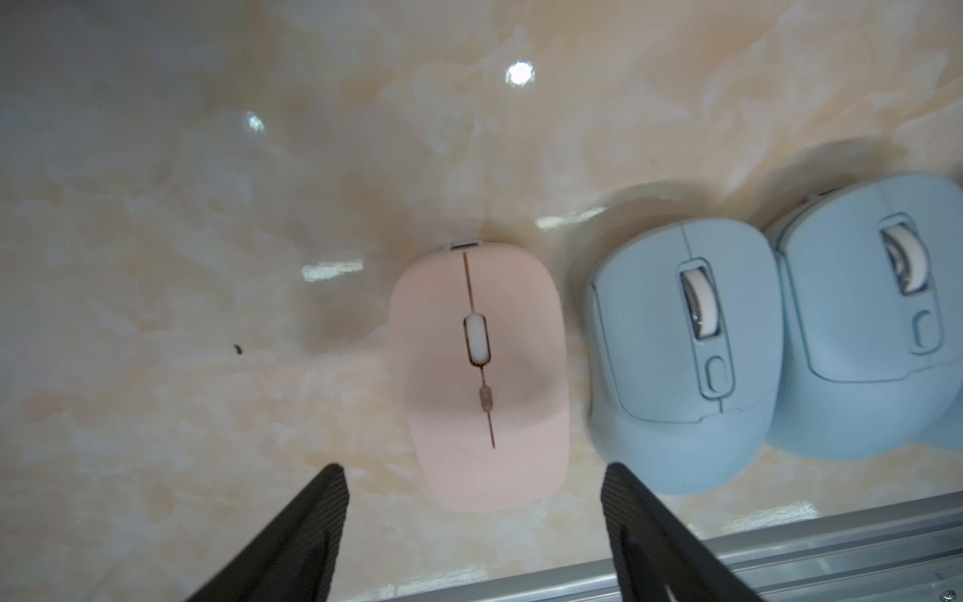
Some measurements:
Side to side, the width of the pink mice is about 0.055 m.
